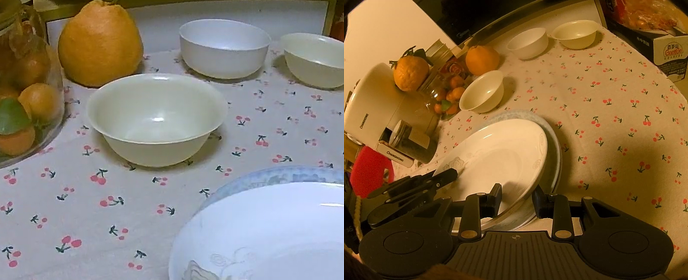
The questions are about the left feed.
Input: Is point (52,125) nearer the camera than the white plate at (333,263), or is it the reverse?
A: point (52,125)
B: the white plate at (333,263)
Output: B
Input: Give me the direct distance from the white plate at (333,263) to point (98,71).
A: 15.4 cm
B: 30.0 cm
Output: B
Input: I'd like the distance from the camera to point (164,204).
A: 11.9 cm
B: 26.4 cm
C: 17.8 cm
D: 39.3 cm
Output: B
Input: Looking at this photo, is point (283,229) or point (51,42) farther from where the picture was taken?
A: point (51,42)
B: point (283,229)
Output: A
Input: 20 cm — is point (22,83) closer than that to the camera?
A: No
B: Yes
Output: A
Input: I need to know: is point (98,71) nearer the camera than point (2,54) is?
A: No
B: Yes
Output: A
